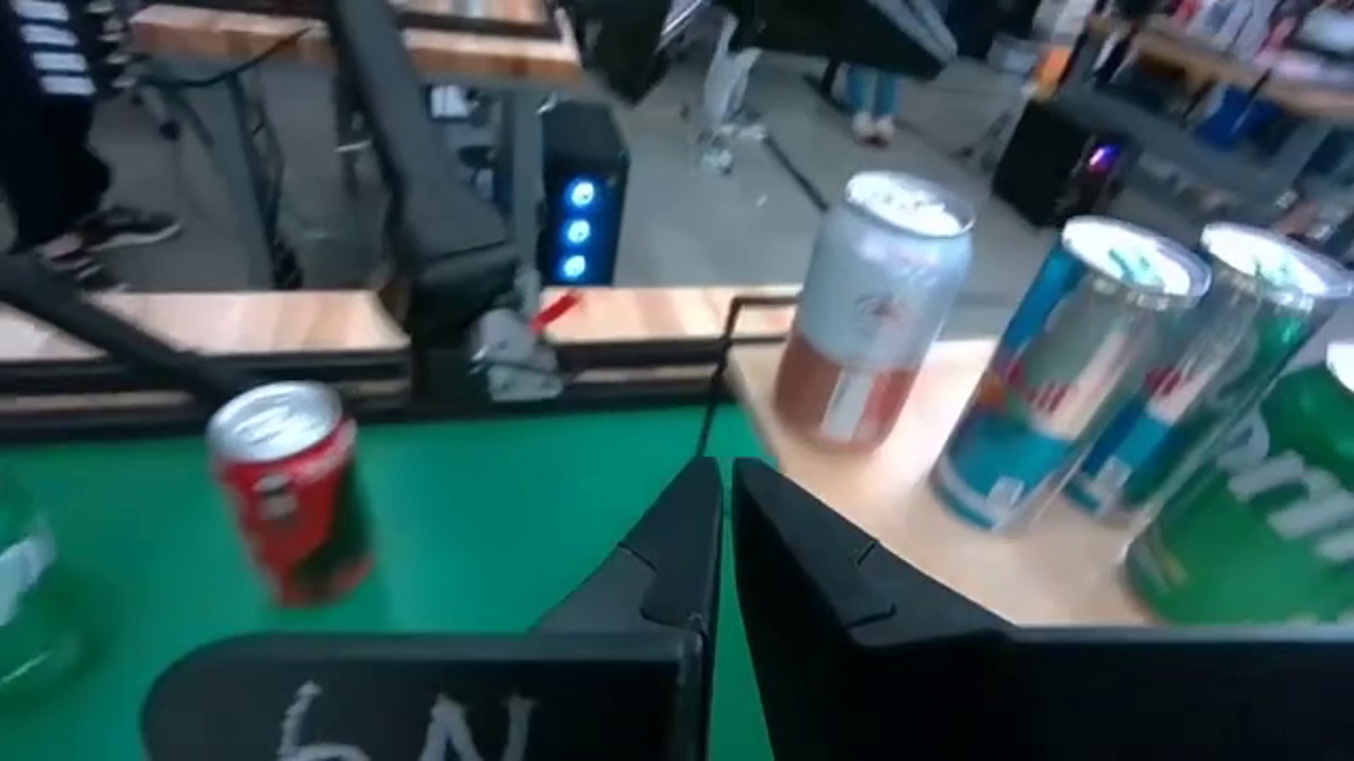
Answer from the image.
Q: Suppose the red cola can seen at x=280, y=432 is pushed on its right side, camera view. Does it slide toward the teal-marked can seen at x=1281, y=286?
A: no
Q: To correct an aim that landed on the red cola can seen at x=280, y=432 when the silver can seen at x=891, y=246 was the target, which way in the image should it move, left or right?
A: right
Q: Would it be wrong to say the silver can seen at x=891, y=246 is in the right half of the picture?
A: no
